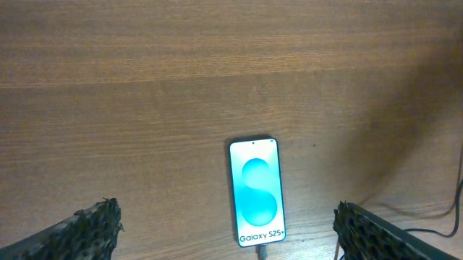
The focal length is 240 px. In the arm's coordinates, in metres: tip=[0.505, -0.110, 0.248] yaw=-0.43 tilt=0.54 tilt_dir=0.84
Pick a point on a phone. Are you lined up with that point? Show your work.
Phone: at (255, 158)
Going straight down, the gripper lands at: (200, 162)
Error right in the image ≈ 0.079 m
Error up in the image ≈ 0.007 m
Image right, in the arm's axes = (cos(yaw), sin(yaw)) = (cos(-0.43), sin(-0.43)) = (0.909, -0.417)
Image up, in the arm's axes = (-sin(yaw), cos(yaw)) = (0.417, 0.909)
Move = error right × image right + error up × image up = 0.079 × (0.909, -0.417) + 0.007 × (0.417, 0.909) = (0.075, -0.027) m
Target = tip + move = (0.505, -0.110) + (0.075, -0.027) = (0.580, -0.137) m
Distance to move = √(0.075² + (-0.027)²) = 0.080 m
Lined up (within 0.02 m)? 0.080 ≥ 0.02, so no
